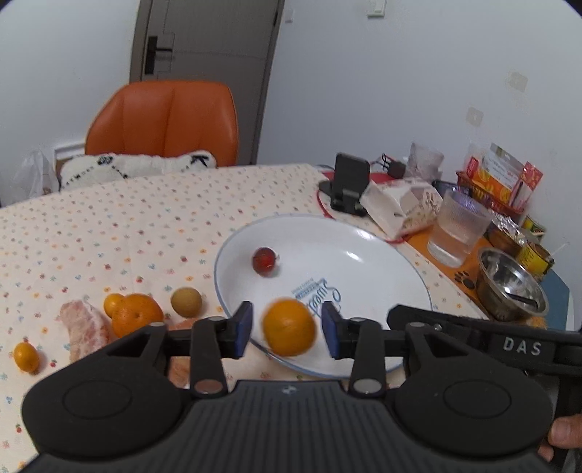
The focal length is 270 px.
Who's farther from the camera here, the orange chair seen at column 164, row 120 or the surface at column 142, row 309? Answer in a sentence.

Of the pair the orange chair seen at column 164, row 120 and the surface at column 142, row 309, the one farther out is the orange chair seen at column 164, row 120.

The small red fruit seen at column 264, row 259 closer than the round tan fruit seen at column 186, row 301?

no

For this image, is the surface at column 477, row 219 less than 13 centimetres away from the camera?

no

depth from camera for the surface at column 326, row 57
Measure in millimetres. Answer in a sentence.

The distance from the camera to the surface at column 326, row 57 is 1093 millimetres.

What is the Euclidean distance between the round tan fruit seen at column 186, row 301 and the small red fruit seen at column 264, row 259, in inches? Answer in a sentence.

A straight line from the round tan fruit seen at column 186, row 301 to the small red fruit seen at column 264, row 259 would be 3.3 inches long.

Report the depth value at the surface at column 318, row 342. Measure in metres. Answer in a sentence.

The surface at column 318, row 342 is at a depth of 0.219 metres.

